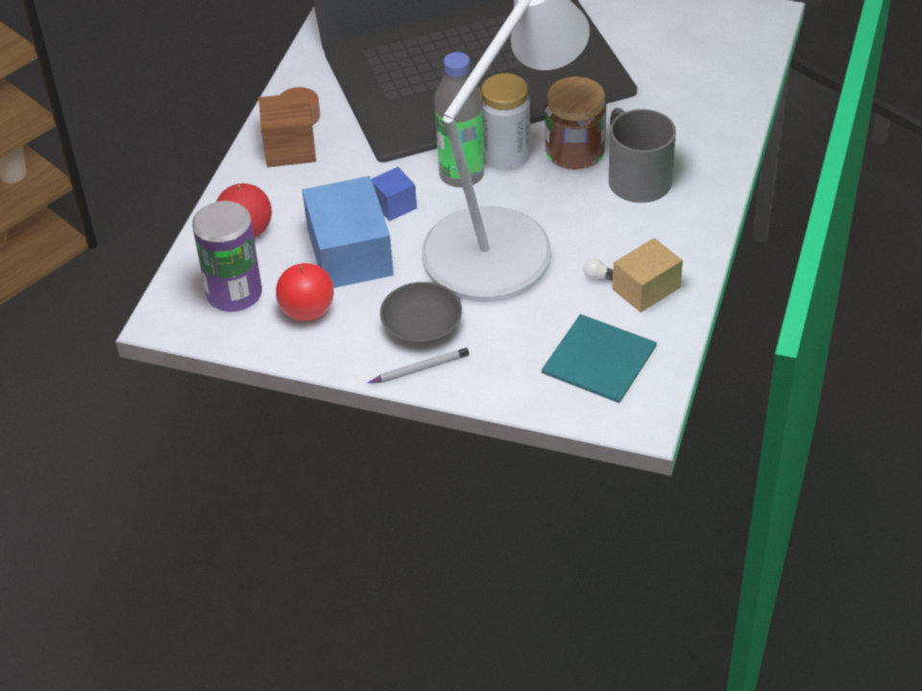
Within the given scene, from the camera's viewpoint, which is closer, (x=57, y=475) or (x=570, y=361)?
(x=570, y=361)

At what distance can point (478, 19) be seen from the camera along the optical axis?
238.2cm

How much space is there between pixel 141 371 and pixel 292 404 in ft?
0.95

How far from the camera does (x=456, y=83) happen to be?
2.07m

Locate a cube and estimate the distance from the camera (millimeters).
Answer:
(395, 193), 2112 millimeters

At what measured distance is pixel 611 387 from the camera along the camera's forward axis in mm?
1938

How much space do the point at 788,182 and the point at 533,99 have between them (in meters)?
1.29

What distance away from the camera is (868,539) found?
285.7cm

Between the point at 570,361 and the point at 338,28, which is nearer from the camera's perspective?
the point at 570,361

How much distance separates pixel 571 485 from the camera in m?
2.95

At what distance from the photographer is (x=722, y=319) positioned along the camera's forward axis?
10.493ft

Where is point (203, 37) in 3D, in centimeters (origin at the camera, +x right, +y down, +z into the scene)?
(-55.8, -66.6, 381.2)

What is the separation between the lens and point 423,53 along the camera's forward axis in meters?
2.34

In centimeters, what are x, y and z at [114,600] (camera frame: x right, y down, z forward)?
(-55.6, 41.0, 282.8)

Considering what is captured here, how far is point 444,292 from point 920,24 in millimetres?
1369

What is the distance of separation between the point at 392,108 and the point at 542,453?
91.5cm

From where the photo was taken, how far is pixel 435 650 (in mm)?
2744

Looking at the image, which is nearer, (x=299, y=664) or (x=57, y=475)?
(x=299, y=664)

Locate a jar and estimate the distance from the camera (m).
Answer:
[506,121], 2.127 m
